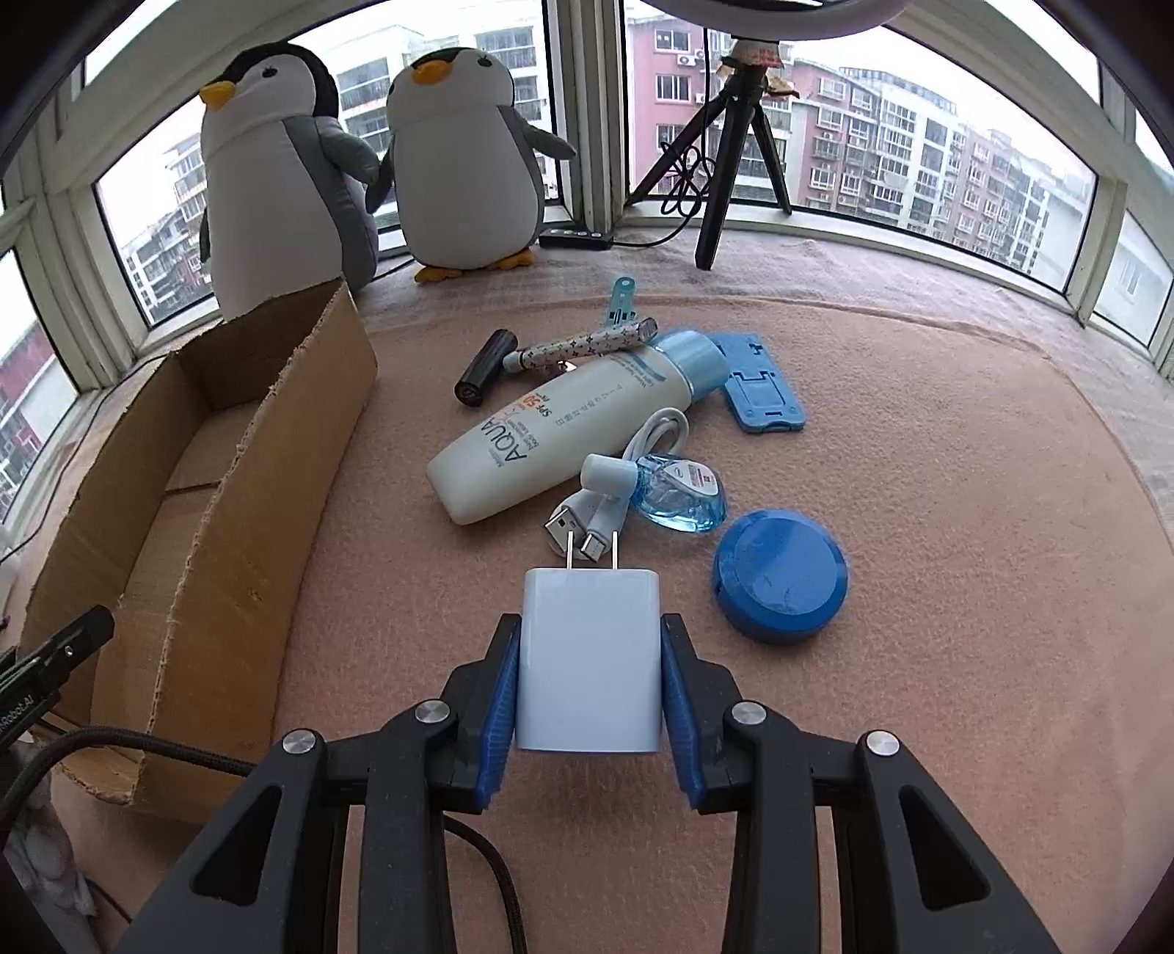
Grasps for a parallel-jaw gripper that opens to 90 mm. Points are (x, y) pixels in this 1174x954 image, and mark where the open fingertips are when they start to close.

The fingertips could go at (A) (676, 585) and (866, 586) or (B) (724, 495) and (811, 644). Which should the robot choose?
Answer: A

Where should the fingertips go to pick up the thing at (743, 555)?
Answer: [[688, 640], [838, 524]]

